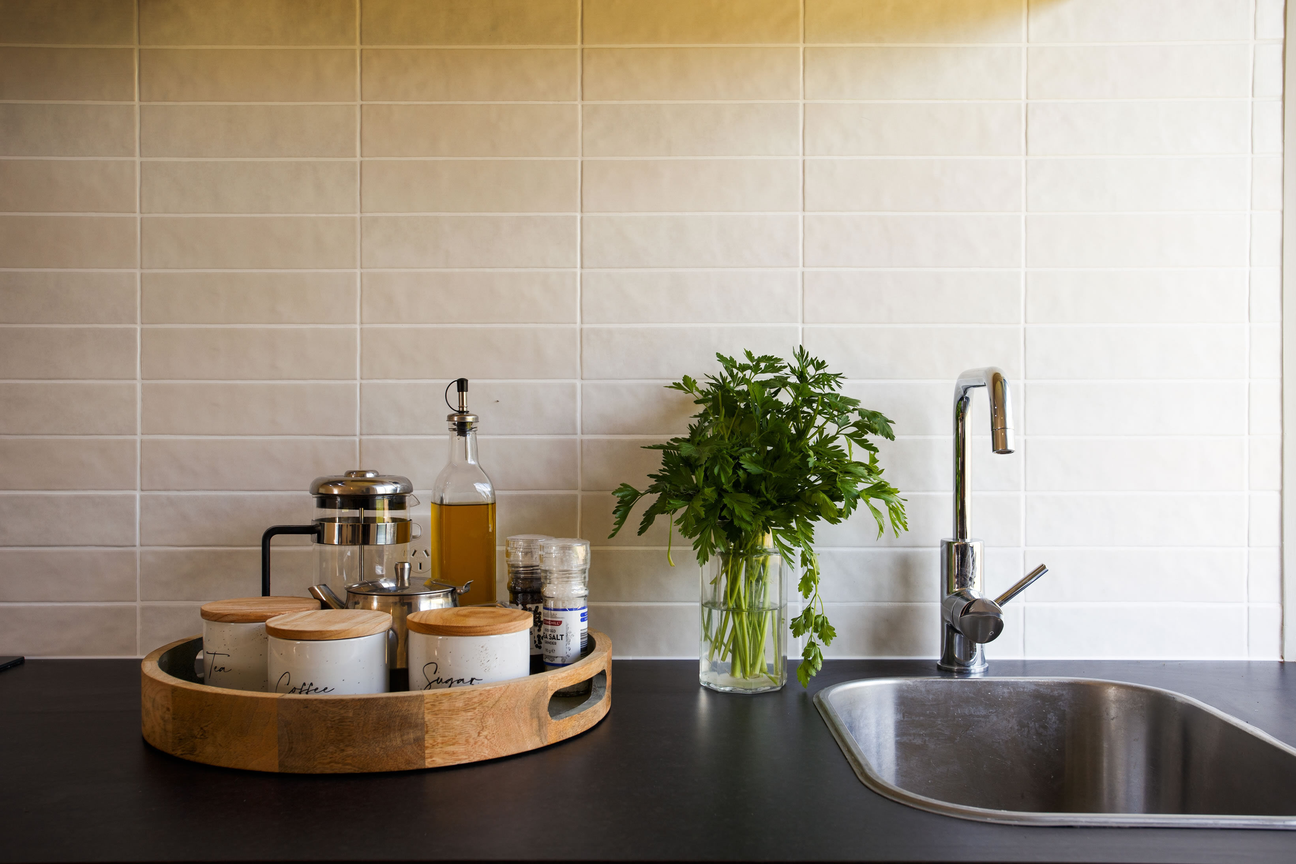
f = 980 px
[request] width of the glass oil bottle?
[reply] 5.6 cm
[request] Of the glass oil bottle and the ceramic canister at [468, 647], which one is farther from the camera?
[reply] The glass oil bottle
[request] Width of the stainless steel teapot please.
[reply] 12.0 cm
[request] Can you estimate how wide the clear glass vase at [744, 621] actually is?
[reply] 7.7 cm
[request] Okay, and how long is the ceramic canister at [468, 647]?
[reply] 9.2 cm
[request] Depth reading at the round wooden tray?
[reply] 70.3 cm
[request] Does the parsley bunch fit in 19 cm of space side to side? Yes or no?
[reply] No
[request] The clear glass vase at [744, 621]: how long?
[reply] 13.6 cm
